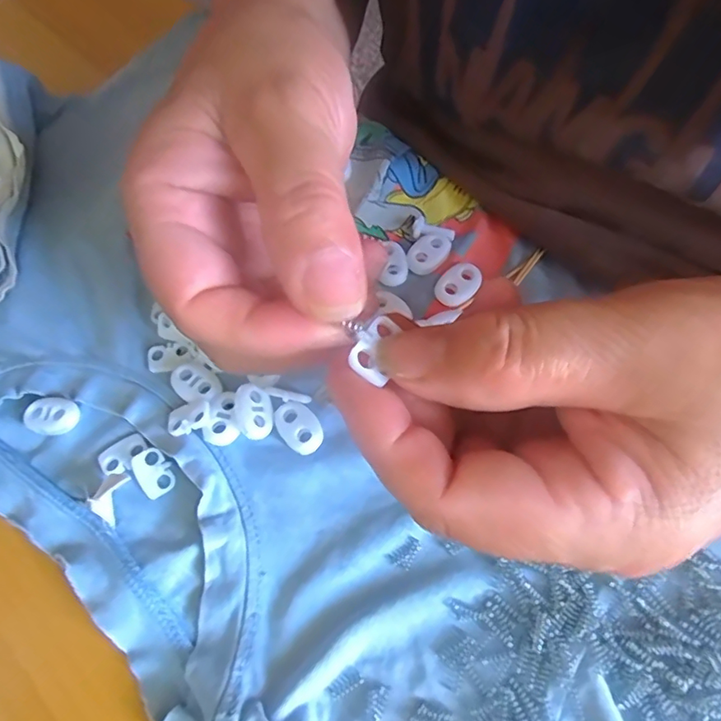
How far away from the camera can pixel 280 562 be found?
0.190m

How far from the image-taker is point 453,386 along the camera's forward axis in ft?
0.400

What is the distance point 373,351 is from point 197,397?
10.7cm

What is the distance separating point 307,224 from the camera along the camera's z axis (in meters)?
0.126

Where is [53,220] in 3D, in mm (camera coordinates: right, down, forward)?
(-148, -68, 257)

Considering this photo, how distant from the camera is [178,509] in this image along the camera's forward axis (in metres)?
0.200

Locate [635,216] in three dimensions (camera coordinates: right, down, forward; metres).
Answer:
(0.105, -0.055, 0.203)

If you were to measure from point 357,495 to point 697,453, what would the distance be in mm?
120

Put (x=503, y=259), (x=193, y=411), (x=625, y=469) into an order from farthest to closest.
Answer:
(x=503, y=259)
(x=193, y=411)
(x=625, y=469)

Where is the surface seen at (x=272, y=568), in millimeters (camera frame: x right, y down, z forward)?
(-31, 74, 189)

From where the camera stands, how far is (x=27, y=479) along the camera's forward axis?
0.671 ft

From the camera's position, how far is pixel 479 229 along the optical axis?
24.3 cm

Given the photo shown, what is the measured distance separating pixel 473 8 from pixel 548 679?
229 mm

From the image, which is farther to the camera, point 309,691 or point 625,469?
point 309,691

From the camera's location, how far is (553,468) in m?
0.112

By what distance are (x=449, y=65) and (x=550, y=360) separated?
15.3 centimetres

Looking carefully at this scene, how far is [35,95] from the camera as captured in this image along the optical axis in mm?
269

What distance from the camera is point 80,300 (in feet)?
0.781

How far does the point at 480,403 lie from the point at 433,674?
10.7 cm

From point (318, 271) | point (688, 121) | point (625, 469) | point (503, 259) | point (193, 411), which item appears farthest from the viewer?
point (503, 259)

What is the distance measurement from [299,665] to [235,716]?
0.91 inches

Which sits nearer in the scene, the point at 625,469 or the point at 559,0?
the point at 625,469

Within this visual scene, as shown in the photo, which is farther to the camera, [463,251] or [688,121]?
[463,251]
